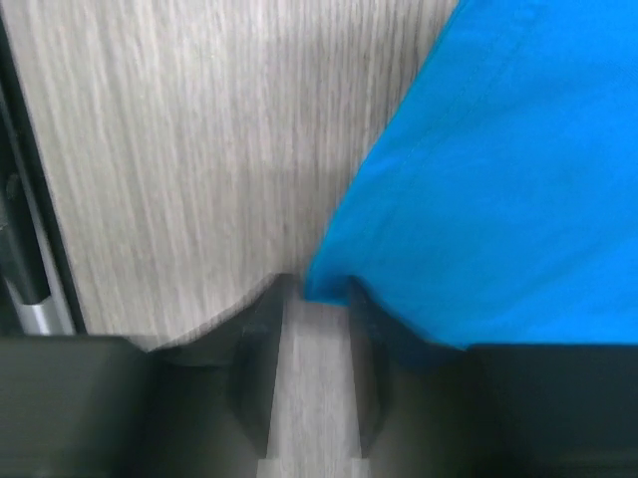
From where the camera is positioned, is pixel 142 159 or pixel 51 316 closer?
pixel 142 159

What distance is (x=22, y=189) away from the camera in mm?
145

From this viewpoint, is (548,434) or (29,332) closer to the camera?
(548,434)

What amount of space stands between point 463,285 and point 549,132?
62mm

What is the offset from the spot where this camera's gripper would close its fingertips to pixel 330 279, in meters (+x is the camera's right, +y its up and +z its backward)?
(0.007, 0.002, -0.003)

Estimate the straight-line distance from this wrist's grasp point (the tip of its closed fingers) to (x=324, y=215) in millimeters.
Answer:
27

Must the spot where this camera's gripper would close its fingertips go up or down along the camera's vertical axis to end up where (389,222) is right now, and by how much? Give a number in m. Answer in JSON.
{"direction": "up", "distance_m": 0.024}

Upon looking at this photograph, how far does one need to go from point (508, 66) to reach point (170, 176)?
0.388 feet

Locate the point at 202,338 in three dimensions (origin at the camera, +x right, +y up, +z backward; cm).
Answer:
(-2.6, -2.2, -8.6)

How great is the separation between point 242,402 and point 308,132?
0.091m

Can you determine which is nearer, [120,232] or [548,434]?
[548,434]

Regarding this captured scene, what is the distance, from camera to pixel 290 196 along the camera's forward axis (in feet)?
0.462

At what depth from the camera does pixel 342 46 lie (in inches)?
4.74

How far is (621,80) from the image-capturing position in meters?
0.121

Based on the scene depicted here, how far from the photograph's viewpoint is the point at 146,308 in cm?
16.4

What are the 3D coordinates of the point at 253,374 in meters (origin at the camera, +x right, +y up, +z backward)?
(-0.013, -0.028, -0.079)

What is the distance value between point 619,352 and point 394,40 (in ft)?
0.363

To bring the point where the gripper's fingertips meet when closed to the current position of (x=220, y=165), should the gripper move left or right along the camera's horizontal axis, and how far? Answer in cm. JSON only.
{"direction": "left", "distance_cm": 3.2}

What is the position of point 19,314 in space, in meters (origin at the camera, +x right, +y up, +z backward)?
(-0.129, -0.032, -0.166)

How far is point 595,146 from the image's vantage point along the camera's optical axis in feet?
0.422

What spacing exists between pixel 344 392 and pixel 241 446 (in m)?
0.112

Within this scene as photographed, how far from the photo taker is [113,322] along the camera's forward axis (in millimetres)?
169

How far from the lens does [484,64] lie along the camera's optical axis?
0.120 meters

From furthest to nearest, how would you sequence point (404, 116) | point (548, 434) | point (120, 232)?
point (120, 232) > point (404, 116) > point (548, 434)

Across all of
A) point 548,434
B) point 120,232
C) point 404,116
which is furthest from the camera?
point 120,232

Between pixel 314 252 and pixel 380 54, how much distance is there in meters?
0.072

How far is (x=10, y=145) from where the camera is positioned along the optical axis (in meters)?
0.138
